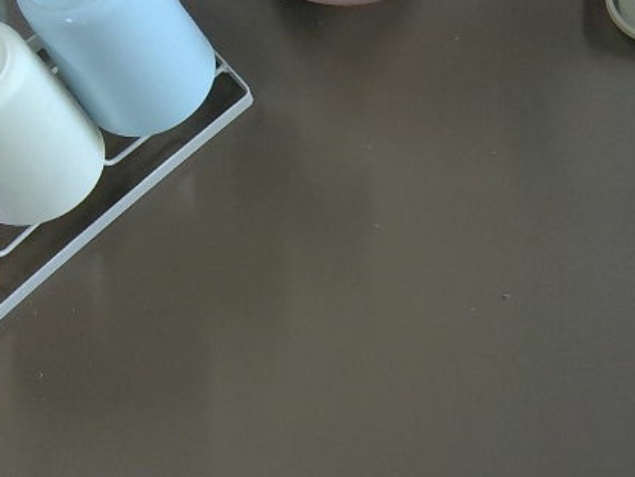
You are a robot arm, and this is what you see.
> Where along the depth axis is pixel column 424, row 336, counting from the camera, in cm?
Estimated at 42.7 centimeters.
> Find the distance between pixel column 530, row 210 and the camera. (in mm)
Looks like 438 millimeters.
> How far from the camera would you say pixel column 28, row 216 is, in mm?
It's roughly 359 millimeters from the lens.
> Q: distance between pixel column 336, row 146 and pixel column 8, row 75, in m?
Roughly 0.208 meters in a straight line.
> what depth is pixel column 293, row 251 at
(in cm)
About 44.4 centimeters.
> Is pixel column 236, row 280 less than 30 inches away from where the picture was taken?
Yes.
